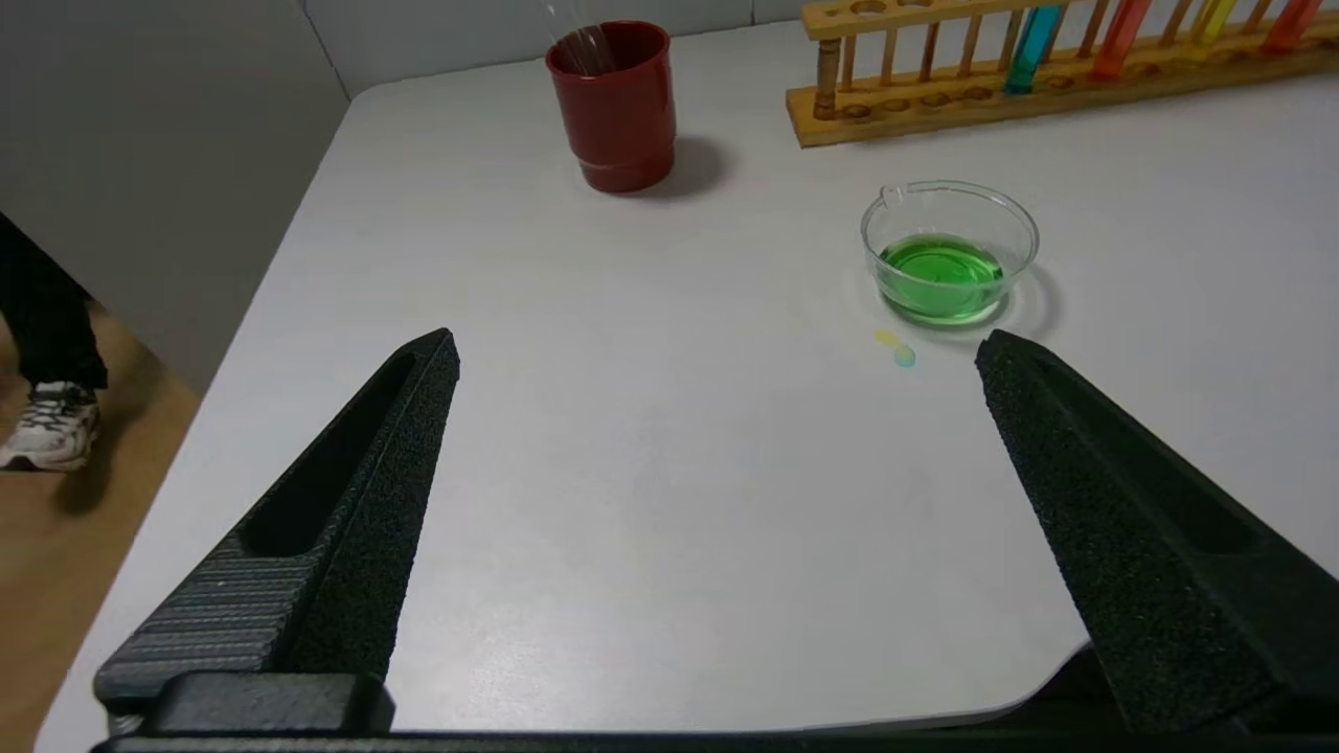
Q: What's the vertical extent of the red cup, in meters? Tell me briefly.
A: Its top is 0.089 metres up.
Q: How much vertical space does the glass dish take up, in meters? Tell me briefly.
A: It's 0.040 metres tall.
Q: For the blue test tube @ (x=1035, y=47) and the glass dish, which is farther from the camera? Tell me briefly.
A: The blue test tube lies farther out.
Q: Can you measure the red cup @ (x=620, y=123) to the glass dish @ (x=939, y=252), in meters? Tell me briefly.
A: Approximately 0.214 metres.
